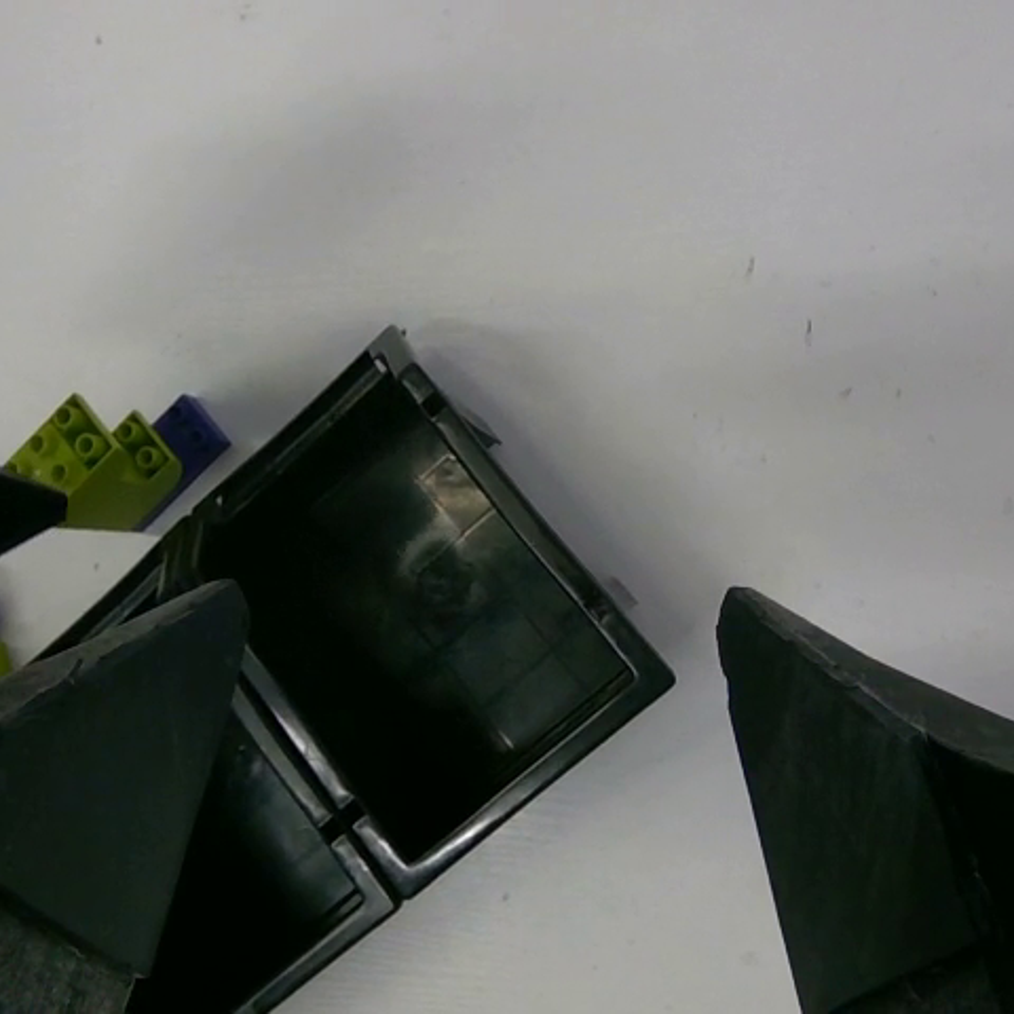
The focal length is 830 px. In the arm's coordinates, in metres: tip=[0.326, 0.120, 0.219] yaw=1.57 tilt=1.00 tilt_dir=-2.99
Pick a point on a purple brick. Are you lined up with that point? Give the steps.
Purple brick: pixel (191, 434)
Spot straight below the gripper: (583, 599)
Offset right in the picture ≈ -0.189 m
Offset up in the picture ≈ 0.074 m
Picture right, in the arm's axes = (cos(yaw), sin(yaw)) = (cos(1.57), sin(1.57)) = (0.001, 1.000)
Picture up, in the arm's axes = (-sin(yaw), cos(yaw)) = (-1.000, 0.001)
Move = offset right × picture right + offset up × picture up = -0.189 × (0.001, 1.000) + 0.074 × (-1.000, 0.001) = (-0.074, -0.189) m
Goal = tip + move = (0.326, 0.120) + (-0.074, -0.189) = (0.252, -0.069) m
Distance to move = √((-0.074)² + (-0.189)²) = 0.203 m
Lined up (within 0.02 m)? 0.203 ≥ 0.02, so no
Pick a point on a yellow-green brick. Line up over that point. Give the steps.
Yellow-green brick: pixel (91, 453)
Spot straight below the gripper: (583, 599)
Offset right in the picture ≈ -0.195 m
Offset up in the picture ≈ 0.057 m
Picture right, in the arm's axes = (cos(yaw), sin(yaw)) = (cos(1.57), sin(1.57)) = (0.001, 1.000)
Picture up, in the arm's axes = (-sin(yaw), cos(yaw)) = (-1.000, 0.001)
Move = offset right × picture right + offset up × picture up = -0.195 × (0.001, 1.000) + 0.057 × (-1.000, 0.001) = (-0.057, -0.195) m
Goal = tip + move = (0.326, 0.120) + (-0.057, -0.195) = (0.269, -0.075) m
Distance to move = √((-0.057)² + (-0.195)²) = 0.203 m
Lined up to begin with (within 0.02 m)? 0.203 ≥ 0.02, so no
